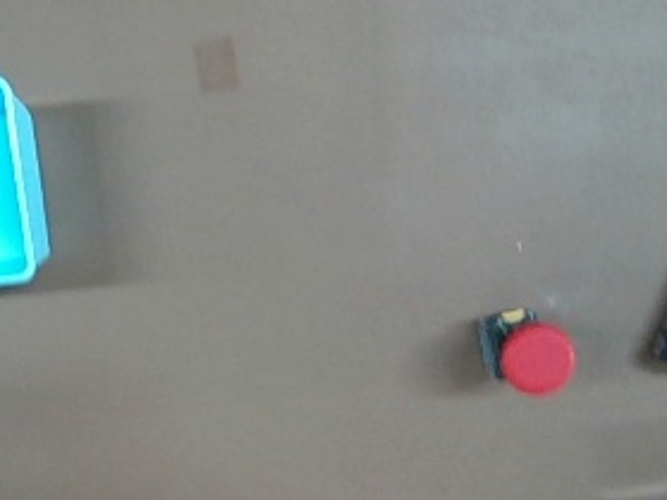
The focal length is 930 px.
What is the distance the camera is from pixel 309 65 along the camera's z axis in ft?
1.84

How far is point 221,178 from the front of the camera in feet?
1.84

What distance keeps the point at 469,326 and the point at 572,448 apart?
101 mm

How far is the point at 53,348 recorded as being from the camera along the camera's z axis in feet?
1.82

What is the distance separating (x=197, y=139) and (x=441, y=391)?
213 millimetres

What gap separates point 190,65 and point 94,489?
0.27 m

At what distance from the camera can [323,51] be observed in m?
0.56

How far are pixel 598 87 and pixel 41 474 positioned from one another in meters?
0.41

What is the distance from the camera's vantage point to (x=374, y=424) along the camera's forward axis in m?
0.57

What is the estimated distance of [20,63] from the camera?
21.55 inches

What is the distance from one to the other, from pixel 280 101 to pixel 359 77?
0.159ft

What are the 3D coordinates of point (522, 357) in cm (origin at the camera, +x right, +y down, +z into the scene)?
(9.9, 5.8, 50.3)

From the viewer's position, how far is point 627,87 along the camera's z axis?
1.896ft

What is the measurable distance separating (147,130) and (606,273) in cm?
28.9

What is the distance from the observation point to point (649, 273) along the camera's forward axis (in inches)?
23.01

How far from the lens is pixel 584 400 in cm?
58.5

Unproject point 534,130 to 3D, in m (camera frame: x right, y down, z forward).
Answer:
(0.117, -0.069, 0.575)

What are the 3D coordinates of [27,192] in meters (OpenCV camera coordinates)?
(-0.167, -0.031, 0.494)
